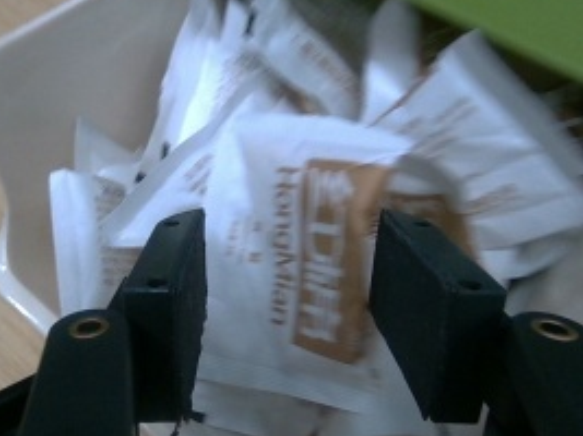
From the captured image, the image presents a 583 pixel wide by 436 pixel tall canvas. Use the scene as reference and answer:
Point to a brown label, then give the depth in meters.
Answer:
(330, 264), 0.092 meters

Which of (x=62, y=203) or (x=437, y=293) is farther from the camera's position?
(x=62, y=203)

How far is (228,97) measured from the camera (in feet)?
0.44

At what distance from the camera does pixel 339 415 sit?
94 mm

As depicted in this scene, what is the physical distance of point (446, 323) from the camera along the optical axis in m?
0.07

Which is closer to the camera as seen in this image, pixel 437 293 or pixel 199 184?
pixel 437 293

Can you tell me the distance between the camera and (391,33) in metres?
0.13

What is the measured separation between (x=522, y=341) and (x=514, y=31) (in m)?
0.07

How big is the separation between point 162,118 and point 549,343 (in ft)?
0.35

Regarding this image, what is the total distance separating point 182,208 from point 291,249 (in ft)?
0.09

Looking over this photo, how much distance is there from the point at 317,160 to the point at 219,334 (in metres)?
0.04

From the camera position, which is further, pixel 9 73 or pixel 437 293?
pixel 9 73

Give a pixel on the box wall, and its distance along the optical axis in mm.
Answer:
[33, 107], 120 mm

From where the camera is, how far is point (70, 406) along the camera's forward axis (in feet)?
0.17

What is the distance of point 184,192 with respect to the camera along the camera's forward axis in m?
0.10

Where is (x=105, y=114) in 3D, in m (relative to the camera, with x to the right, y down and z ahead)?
(-0.057, -0.032, 0.141)

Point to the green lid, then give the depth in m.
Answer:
(546, 9), 0.118 m

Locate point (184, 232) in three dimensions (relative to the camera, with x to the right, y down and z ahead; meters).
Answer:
(-0.020, 0.003, 0.088)

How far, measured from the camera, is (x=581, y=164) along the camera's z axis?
11.0 cm

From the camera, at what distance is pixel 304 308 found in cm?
9.4
